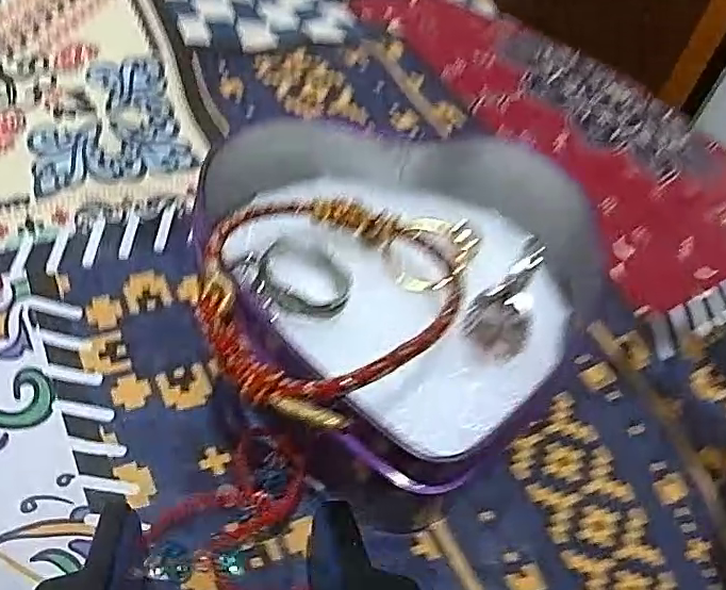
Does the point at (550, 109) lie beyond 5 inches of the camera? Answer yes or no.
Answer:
yes
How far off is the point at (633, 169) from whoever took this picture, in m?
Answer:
The depth is 0.232 meters.
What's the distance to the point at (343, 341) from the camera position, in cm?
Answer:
The camera is 13.7 centimeters from the point at (343, 341).
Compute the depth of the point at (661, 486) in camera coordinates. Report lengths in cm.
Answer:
Roughly 15.2 centimeters from the viewpoint.
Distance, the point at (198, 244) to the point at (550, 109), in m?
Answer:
approx 0.166 meters
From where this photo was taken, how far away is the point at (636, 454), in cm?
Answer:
15.6 centimeters or so.
